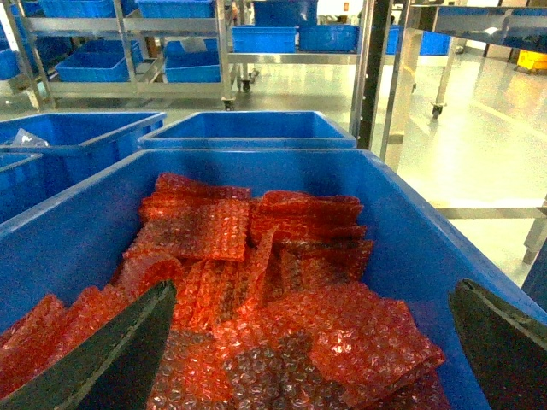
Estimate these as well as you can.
Need depth of the surface at 341,168 from the camera. 52.4 cm
Which is the more distant of the surface at 116,182 and the surface at 190,373? The surface at 116,182
How far does the surface at 17,330 sit from the surface at 190,373? 13.0 cm
